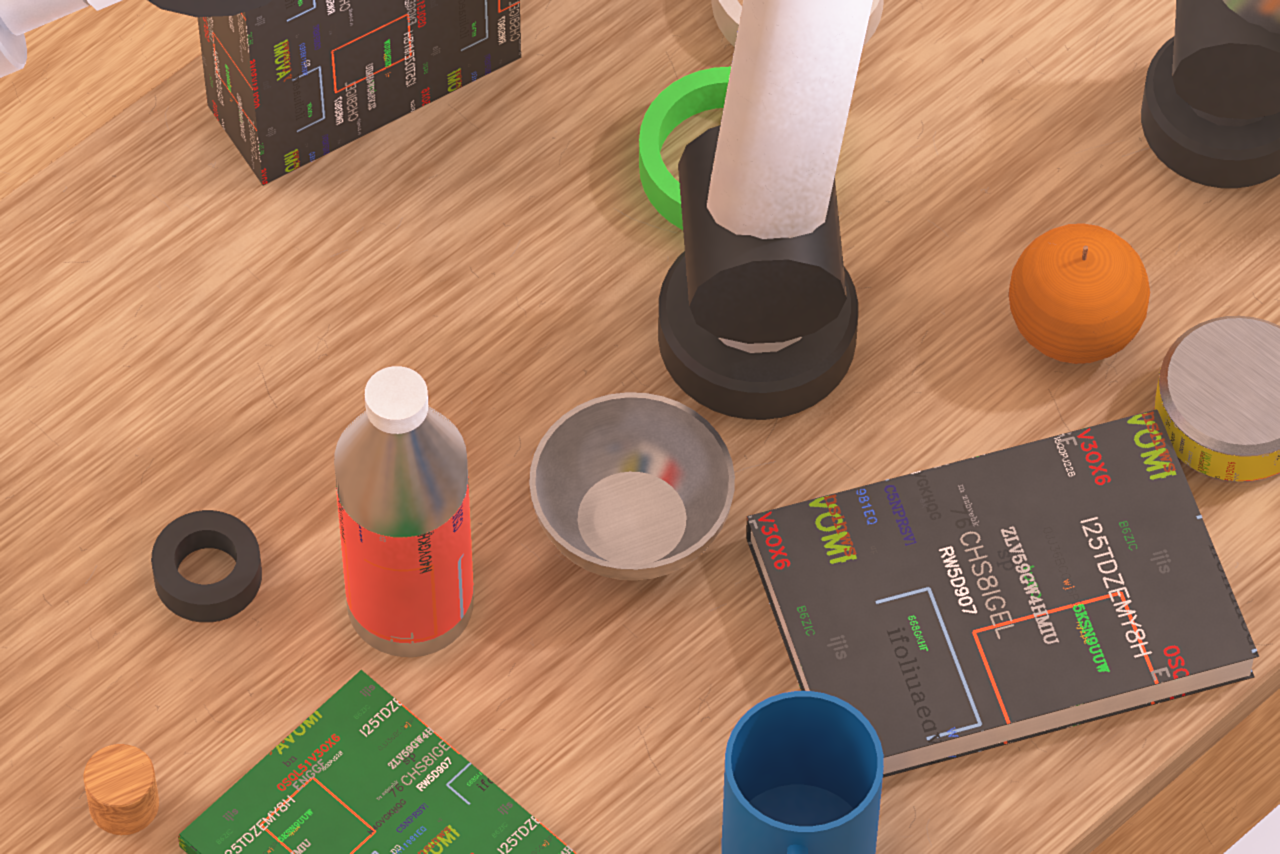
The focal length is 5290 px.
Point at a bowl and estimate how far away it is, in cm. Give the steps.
Pixel: (632, 485)
Edges: (530, 480), (733, 492)
Apparent size = √((733 - 530)² + (492 - 480)²) = 203 px
Actual size ≈ 10.4 cm
Distance from the camera = focal length · actual size / apparent size = 5290 · 10.4 / 203 = 271.0 cm
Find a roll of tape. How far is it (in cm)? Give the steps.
Pixel: (196, 538)
Edges: (198, 511), (215, 621)
Apparent size = √((215 - 198)² + (621 - 511)²) = 111 px
Actual size ≈ 5.9 cm
Distance from the camera = focal length · actual size / apparent size = 5290 · 5.9 / 111 = 281.2 cm
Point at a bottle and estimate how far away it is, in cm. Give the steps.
Pixel: (404, 519)
Edges: (339, 517), (469, 506)
Apparent size = √((469 - 339)² + (517 - 506)²) = 130 px
Actual size ≈ 6.4 cm
Distance from the camera = focal length · actual size / apparent size = 5290 · 6.4 / 130 = 260.4 cm
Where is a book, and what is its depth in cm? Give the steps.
Pixel: (1005, 592)
Edges: (788, 654), (1211, 540)
Apparent size = √((1211 - 788)² + (654 - 540)²) = 438 px
Actual size ≈ 22.6 cm
Distance from the camera = focal length · actual size / apparent size = 5290 · 22.6 / 438 = 273.0 cm
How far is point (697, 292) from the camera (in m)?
2.66
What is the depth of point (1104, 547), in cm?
269.6
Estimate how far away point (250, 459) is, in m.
2.75
